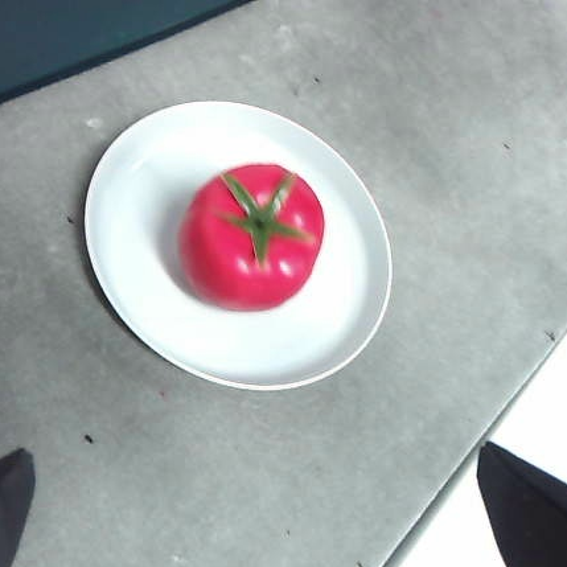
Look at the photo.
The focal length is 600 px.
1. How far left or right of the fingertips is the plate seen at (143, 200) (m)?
Left by 0.069 m
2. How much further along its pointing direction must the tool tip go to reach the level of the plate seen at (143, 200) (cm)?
25.1 cm
